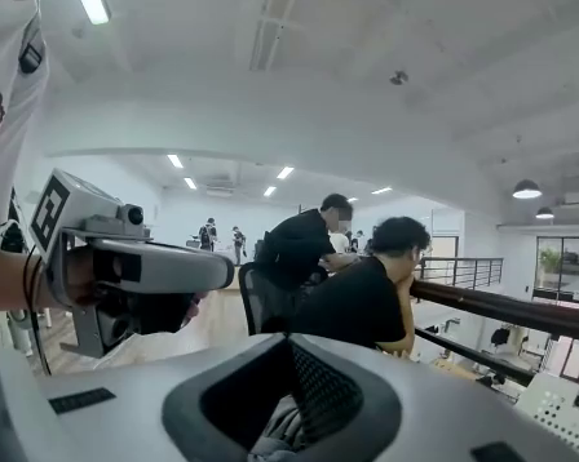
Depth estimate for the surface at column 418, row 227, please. 29.4 in
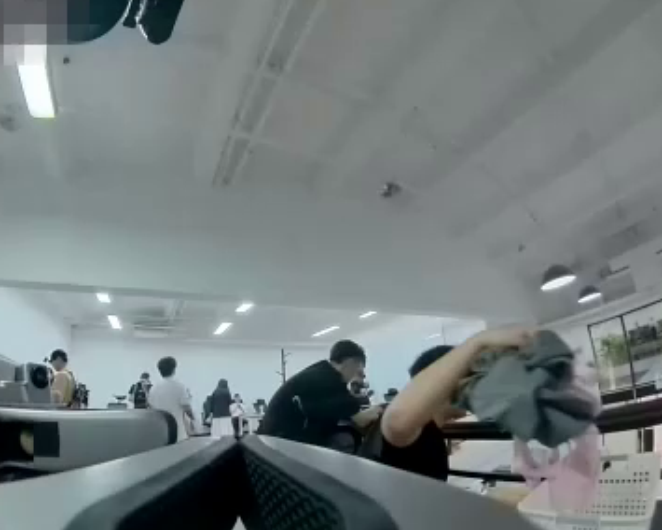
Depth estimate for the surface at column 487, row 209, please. 169.9 in
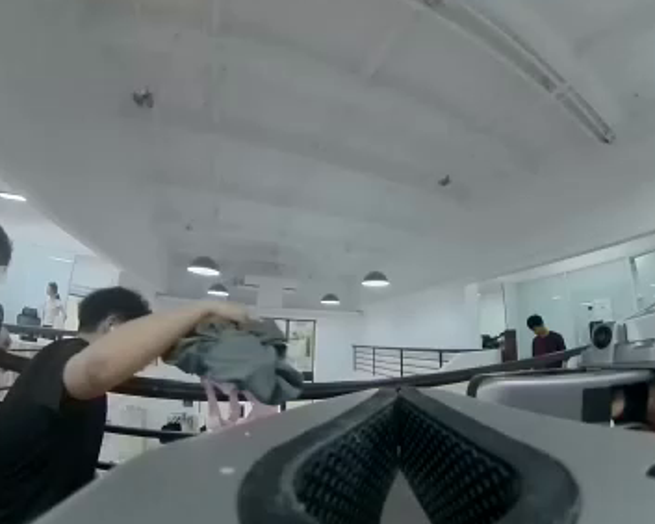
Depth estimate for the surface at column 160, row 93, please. 106.0 in
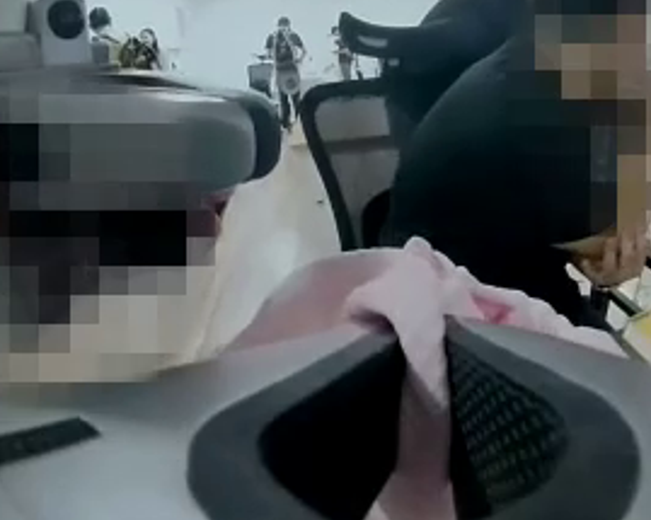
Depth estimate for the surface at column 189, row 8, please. 192.7 in
